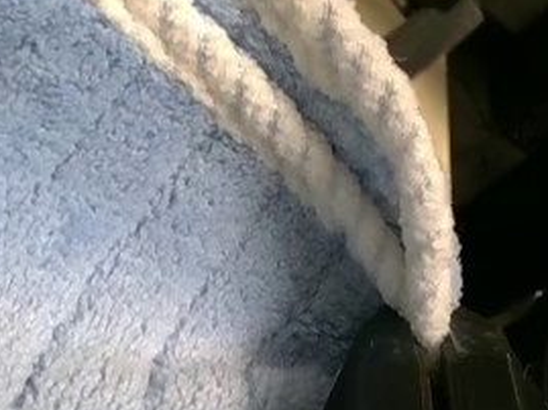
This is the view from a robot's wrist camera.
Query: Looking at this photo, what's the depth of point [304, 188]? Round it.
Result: 5 inches
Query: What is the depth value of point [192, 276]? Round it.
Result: 5 inches
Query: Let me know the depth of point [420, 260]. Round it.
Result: 4 inches
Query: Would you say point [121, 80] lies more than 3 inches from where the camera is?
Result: yes
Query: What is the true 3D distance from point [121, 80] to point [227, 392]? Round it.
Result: 2 inches
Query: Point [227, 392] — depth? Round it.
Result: 5 inches
